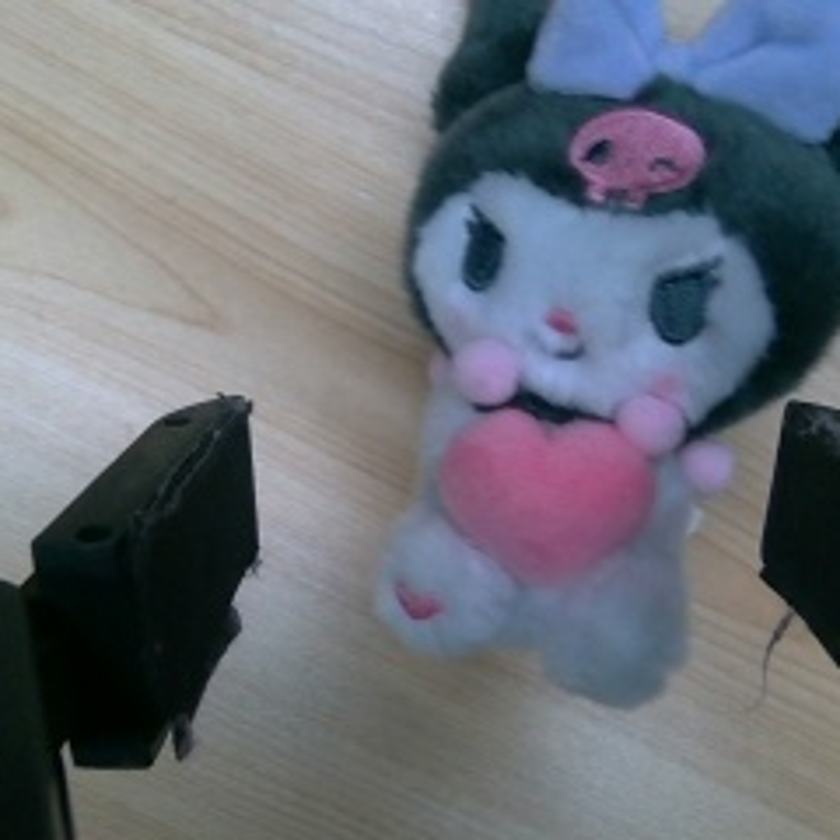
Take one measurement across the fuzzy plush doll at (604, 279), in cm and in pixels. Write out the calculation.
Actual size ≈ 6.4 cm
Edge pixels: (422, 180), (794, 383)
Size in the image = √((794 - 422)² + (383 - 180)²) = 424 px
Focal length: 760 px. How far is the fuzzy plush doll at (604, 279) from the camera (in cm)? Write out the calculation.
Depth = focal length × actual size / size in the image = 760 × 6.4 / 424 = 11.5 cm
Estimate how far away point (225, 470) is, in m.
0.092
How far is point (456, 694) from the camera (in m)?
0.162
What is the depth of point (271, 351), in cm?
15.7
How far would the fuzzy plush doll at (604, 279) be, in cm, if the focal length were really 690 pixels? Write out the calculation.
Depth = focal length × actual size / size in the image = 690 × 6.4 / 424 = 10.4 cm
